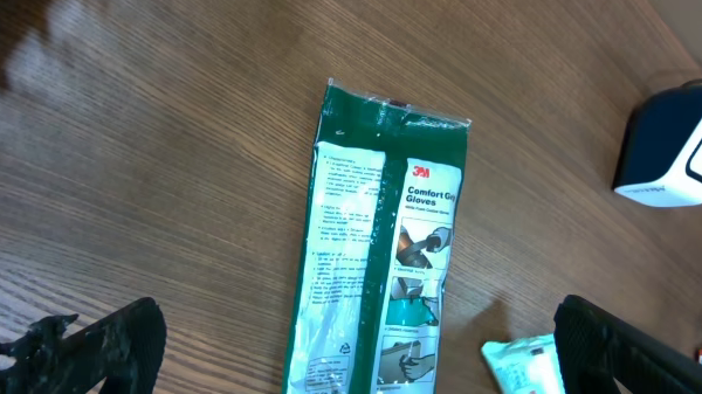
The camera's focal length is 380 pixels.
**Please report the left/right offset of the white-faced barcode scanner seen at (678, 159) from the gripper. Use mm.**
right: 300 millimetres

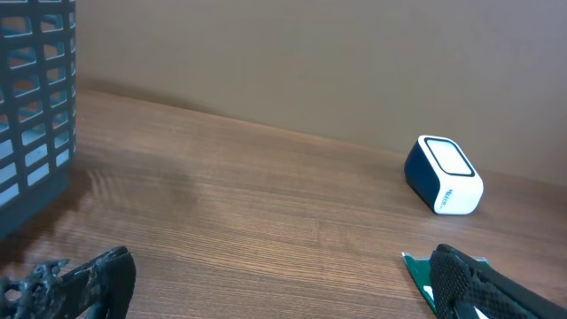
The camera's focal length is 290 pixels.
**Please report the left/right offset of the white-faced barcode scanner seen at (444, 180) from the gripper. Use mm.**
right: 247 millimetres

